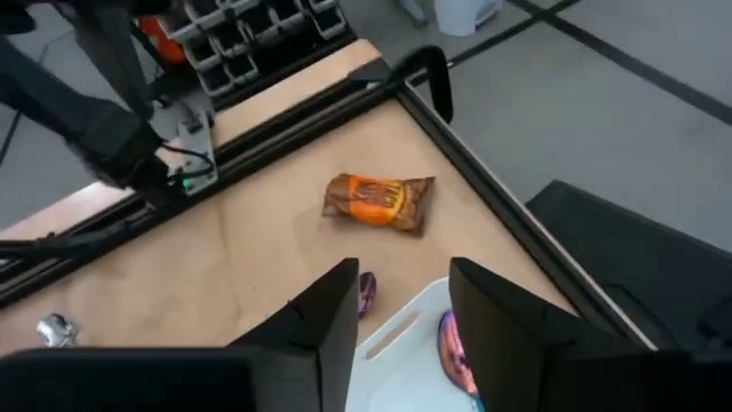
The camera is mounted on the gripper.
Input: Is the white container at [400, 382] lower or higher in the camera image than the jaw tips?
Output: Lower
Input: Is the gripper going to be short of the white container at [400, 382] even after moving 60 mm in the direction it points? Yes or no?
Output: Yes
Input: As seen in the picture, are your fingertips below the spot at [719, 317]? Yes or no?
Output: No
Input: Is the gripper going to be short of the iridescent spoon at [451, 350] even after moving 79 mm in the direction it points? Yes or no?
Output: Yes
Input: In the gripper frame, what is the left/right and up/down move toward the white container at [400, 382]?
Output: 18 mm right and 200 mm down
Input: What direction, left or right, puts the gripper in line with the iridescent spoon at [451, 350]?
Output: Right
